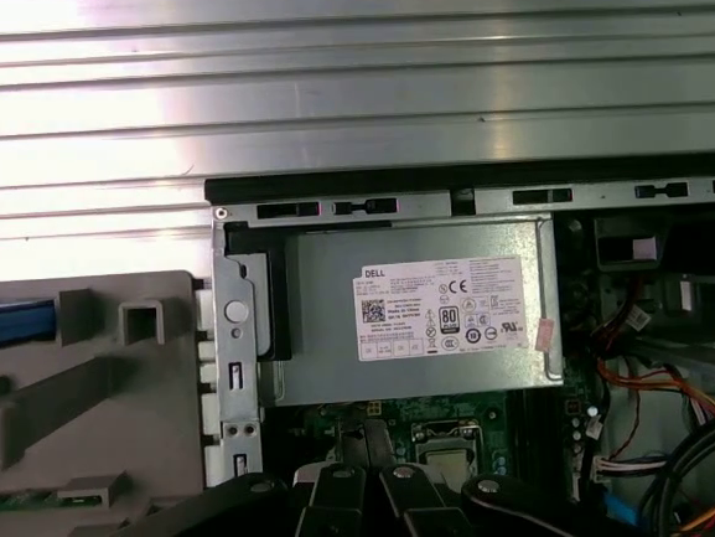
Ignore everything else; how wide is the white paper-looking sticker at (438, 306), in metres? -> Around 0.042 metres across.
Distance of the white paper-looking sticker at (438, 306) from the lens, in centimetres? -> Its depth is about 22.1 centimetres.
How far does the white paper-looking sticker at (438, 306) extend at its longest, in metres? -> About 0.076 metres, I think.
